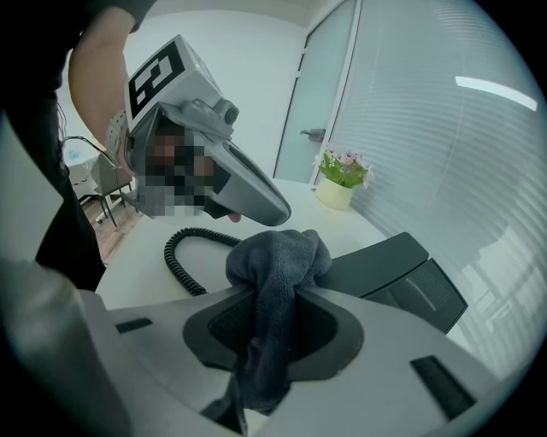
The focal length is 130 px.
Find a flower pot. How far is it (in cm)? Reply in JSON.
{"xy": [335, 194], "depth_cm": 38.6}
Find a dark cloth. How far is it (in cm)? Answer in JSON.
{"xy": [278, 254], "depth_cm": 9.6}
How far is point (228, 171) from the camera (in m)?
0.08
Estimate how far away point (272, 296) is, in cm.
7.9
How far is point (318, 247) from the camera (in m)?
0.11
